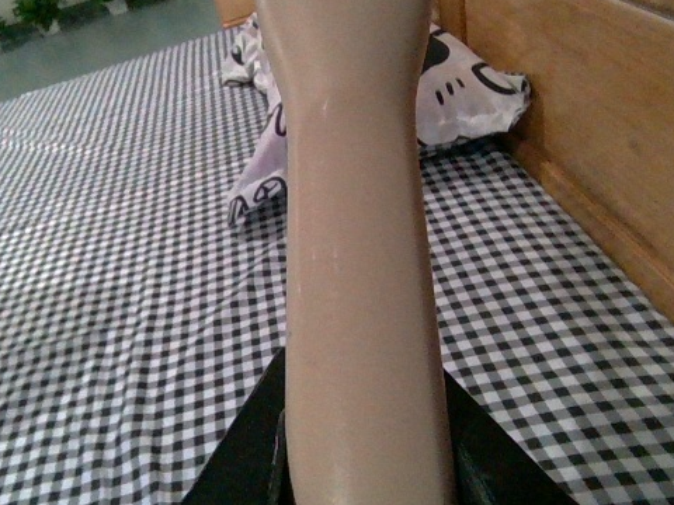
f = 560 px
The distance between the lens and pixel (x=32, y=264) is 80.5 cm.
Pixel (x=350, y=213) is at a depth of 8.9 cm.
Between pixel (x=555, y=146) and pixel (x=101, y=469), the one that lies farther from the camera is pixel (x=555, y=146).
Along the camera's viewing axis, pixel (x=362, y=174) is 9.3 cm out.
Of pixel (x=648, y=23) and pixel (x=296, y=459), the camera is closer to pixel (x=296, y=459).
